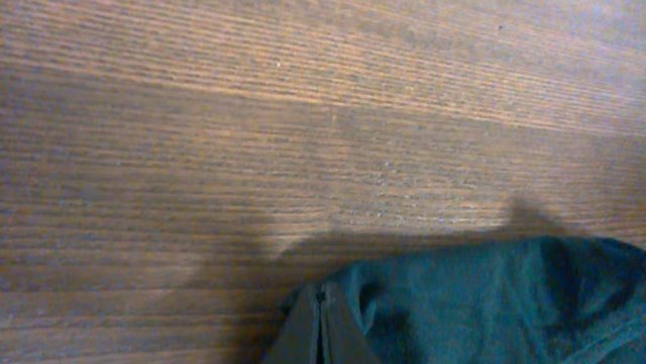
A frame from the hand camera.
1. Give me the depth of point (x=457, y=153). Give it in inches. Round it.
approximately 6 in
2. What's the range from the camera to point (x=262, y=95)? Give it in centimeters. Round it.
approximately 13 cm
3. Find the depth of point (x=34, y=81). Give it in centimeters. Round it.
approximately 11 cm
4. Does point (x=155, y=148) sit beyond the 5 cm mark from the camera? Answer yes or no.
yes
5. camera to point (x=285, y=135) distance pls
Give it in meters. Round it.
approximately 0.13 m
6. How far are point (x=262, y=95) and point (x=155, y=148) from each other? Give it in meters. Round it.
approximately 0.04 m
